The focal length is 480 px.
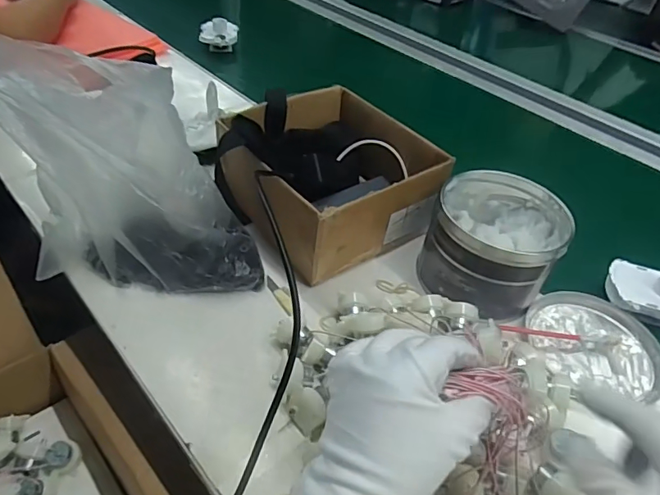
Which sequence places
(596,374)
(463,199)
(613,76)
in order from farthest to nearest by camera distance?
(613,76)
(463,199)
(596,374)

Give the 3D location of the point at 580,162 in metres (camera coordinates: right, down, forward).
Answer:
(0.719, -0.247, 1.415)

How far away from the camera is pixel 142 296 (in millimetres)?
471

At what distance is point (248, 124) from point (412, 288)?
247 mm

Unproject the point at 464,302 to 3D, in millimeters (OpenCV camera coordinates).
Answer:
(130, 54, 474)

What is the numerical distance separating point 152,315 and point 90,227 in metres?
0.105

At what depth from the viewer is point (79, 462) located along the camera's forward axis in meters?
0.497

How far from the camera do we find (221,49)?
901 mm

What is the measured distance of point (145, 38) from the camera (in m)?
0.854

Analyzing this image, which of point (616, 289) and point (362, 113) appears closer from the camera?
point (616, 289)

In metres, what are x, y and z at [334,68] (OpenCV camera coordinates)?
(0.009, -0.575, 1.519)

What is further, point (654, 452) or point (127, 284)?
point (127, 284)

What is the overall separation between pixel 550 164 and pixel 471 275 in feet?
3.898

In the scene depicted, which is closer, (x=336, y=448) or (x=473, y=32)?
(x=336, y=448)

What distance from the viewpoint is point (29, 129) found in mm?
395

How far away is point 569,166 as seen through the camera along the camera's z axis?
1455 mm

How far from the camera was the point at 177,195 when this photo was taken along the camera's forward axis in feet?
1.445

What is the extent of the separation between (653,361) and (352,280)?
30.2 cm

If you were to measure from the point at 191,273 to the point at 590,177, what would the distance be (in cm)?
130.7

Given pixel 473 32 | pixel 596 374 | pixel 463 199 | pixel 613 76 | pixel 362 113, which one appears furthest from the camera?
pixel 473 32

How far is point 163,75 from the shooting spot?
0.441 meters

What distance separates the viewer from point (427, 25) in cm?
128.0

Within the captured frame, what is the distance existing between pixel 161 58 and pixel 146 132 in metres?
0.512
